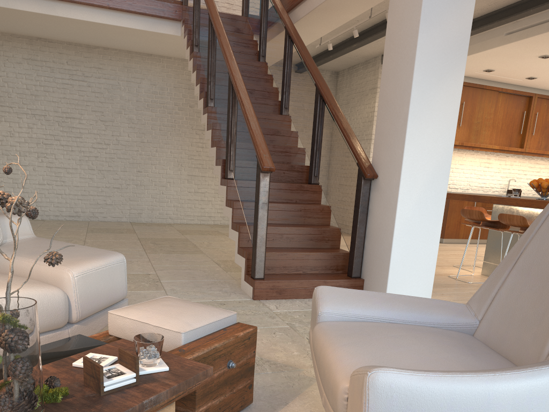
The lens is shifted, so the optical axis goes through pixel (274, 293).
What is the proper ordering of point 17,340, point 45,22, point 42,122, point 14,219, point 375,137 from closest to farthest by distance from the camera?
point 17,340
point 14,219
point 375,137
point 45,22
point 42,122

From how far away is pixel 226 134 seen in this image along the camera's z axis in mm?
4490

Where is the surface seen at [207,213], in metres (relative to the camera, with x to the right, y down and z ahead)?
(-1.28, -1.52, 8.97)

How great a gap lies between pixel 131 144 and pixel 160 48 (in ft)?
5.38

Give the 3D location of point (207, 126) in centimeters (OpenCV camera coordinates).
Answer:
(-76, -187, 525)

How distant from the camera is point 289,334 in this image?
3.00m

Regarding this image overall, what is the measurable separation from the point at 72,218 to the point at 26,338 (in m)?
7.89

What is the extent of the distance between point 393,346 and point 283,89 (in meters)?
4.67

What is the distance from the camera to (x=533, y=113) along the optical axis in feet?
27.9

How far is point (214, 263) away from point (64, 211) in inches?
171

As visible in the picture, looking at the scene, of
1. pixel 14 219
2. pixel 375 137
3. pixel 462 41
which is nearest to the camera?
pixel 14 219

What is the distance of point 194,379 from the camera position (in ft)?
4.55

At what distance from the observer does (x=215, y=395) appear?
1781 millimetres

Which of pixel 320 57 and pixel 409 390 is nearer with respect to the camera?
pixel 409 390

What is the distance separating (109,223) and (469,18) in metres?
6.47

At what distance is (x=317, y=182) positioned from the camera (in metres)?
4.83

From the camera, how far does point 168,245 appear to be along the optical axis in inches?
243

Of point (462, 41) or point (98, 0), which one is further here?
point (98, 0)

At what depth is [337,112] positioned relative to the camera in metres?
4.31

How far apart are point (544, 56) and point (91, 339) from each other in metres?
7.20

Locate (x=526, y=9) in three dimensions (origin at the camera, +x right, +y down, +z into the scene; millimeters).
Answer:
(2792, -3139, 5173)

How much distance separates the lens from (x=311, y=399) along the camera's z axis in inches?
83.8

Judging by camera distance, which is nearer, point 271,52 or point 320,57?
point 271,52
